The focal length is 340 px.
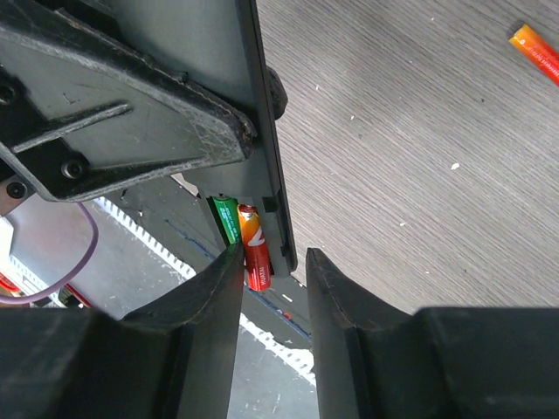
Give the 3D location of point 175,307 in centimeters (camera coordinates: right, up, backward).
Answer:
(-2.4, -2.2, -7.7)

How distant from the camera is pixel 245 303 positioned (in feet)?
1.347

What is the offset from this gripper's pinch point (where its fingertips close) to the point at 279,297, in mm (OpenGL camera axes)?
(2, -80, -232)

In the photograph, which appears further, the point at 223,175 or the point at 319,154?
the point at 319,154

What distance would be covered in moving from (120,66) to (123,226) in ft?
1.331

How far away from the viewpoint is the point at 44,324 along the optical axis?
0.032 meters

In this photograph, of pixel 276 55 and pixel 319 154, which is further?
pixel 319 154

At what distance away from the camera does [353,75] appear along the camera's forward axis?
239mm

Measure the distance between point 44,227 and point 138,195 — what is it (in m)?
0.270

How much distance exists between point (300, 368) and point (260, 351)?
0.057 metres

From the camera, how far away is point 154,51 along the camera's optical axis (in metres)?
0.089

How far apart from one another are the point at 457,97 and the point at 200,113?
0.628 ft

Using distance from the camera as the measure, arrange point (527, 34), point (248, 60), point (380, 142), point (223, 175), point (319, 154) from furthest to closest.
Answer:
point (319, 154)
point (380, 142)
point (527, 34)
point (223, 175)
point (248, 60)

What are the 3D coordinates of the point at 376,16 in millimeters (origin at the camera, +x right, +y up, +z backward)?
(61, 123, -216)

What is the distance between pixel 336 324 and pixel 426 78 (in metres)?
0.201

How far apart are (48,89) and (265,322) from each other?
0.359 meters

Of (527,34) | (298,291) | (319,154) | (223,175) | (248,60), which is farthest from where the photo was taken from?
(298,291)

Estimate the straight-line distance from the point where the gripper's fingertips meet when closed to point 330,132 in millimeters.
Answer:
146

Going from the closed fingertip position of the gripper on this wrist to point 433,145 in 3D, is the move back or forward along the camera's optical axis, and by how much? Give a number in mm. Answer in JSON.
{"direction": "forward", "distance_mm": 88}

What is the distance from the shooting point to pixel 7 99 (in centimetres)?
10.6

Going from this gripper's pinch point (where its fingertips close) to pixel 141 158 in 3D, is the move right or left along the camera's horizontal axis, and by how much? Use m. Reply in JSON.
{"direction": "left", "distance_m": 0.043}

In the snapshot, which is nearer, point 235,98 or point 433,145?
point 235,98

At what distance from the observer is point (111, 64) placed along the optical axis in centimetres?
8.7

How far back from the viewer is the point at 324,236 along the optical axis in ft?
1.038

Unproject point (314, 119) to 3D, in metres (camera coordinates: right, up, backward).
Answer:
(0.026, 0.070, -0.267)

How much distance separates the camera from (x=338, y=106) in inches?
9.99

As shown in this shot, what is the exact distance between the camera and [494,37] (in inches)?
7.67
